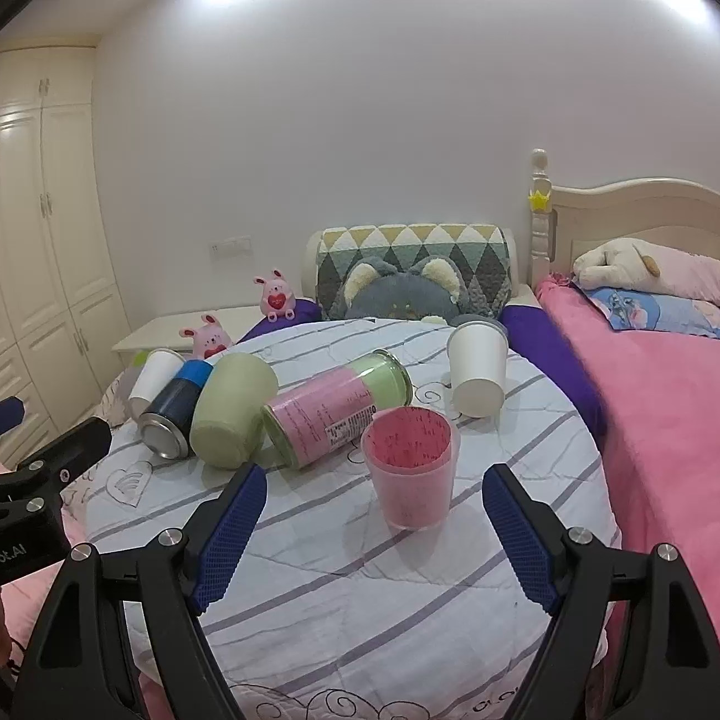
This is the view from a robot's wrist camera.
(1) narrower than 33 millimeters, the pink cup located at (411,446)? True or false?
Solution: false
